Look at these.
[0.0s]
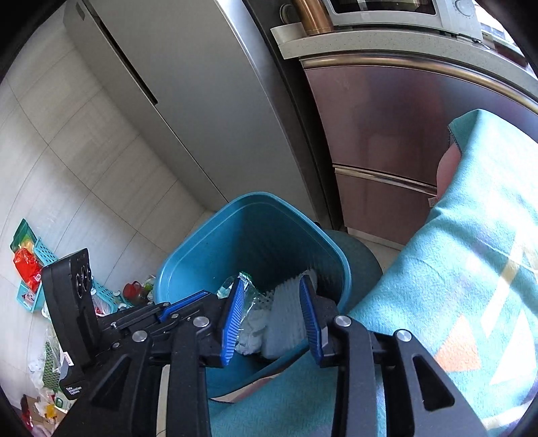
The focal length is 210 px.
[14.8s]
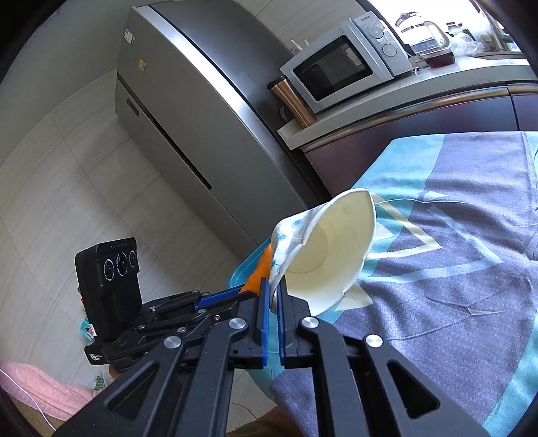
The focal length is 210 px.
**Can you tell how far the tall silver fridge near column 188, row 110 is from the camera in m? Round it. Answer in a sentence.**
The tall silver fridge near column 188, row 110 sits 0.65 meters from the camera.

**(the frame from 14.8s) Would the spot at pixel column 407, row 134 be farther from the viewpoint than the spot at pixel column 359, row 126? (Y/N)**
N

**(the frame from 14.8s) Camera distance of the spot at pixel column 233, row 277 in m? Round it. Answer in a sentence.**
The spot at pixel column 233, row 277 has a depth from the camera of 0.47 meters.

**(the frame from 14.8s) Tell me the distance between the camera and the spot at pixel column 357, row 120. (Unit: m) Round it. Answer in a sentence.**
From where the picture was taken, the spot at pixel column 357, row 120 is about 0.48 meters away.

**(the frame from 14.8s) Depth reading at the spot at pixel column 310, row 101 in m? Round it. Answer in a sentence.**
The picture puts the spot at pixel column 310, row 101 at a depth of 0.68 meters.

